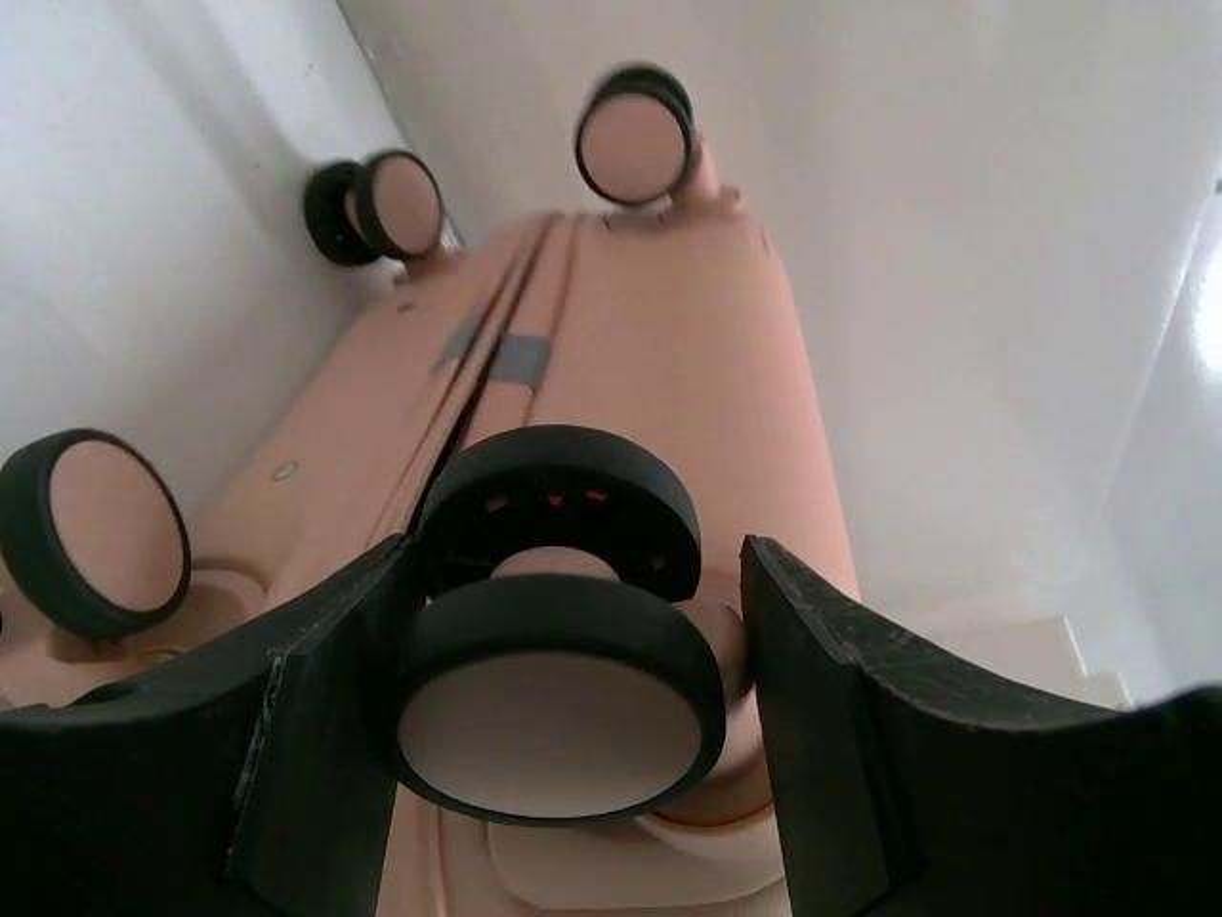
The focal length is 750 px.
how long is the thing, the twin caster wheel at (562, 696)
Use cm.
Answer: My estimate is 6.7 cm.
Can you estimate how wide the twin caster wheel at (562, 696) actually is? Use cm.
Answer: My estimate is 4.3 cm.
